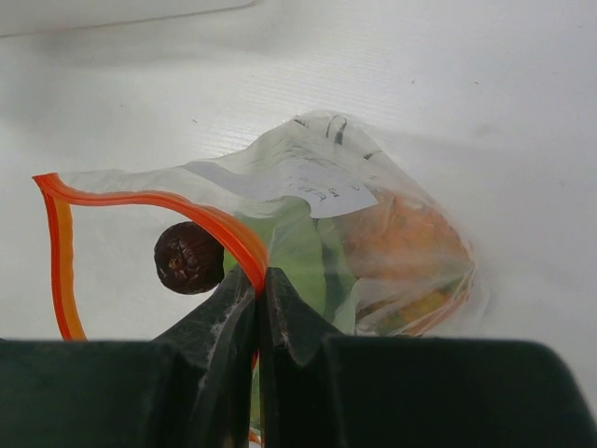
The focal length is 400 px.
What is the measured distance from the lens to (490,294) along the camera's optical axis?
0.34 metres

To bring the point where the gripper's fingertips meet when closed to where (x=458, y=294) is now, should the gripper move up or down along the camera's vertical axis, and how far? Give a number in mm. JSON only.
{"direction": "down", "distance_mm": 42}

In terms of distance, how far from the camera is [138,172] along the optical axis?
401 mm

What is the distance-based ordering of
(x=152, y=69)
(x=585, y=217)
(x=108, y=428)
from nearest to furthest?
(x=108, y=428) → (x=585, y=217) → (x=152, y=69)

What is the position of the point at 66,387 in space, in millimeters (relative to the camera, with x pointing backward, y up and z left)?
(-30, -13, 18)

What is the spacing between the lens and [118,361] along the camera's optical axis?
0.03 meters

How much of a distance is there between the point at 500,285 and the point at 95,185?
395mm

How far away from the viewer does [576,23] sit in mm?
331

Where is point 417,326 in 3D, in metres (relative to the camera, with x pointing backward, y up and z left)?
(-0.339, -0.083, -0.098)

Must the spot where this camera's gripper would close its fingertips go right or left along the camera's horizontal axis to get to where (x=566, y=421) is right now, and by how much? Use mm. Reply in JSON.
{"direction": "right", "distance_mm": 34}

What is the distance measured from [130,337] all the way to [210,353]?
0.39 metres

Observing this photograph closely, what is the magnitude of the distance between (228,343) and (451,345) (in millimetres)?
48

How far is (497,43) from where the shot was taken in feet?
1.12

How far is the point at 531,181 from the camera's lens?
0.34 m

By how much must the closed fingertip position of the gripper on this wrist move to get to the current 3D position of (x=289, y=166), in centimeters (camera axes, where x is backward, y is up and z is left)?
(-21.7, 6.8, -0.6)

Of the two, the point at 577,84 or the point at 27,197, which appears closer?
the point at 577,84

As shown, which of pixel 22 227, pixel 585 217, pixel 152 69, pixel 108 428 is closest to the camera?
pixel 108 428

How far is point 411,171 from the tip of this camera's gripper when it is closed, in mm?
239

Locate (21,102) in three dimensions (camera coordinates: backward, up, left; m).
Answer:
(-0.429, 0.138, 0.313)

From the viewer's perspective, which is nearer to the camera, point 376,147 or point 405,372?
point 405,372

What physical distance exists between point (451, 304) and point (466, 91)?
17.8 centimetres

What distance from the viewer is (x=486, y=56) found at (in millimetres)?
342

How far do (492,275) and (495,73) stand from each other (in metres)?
0.17

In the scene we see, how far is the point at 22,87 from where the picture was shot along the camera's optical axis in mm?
428

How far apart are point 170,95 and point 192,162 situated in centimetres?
7.3

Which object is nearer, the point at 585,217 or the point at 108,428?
the point at 108,428

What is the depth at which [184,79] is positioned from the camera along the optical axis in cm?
39.3
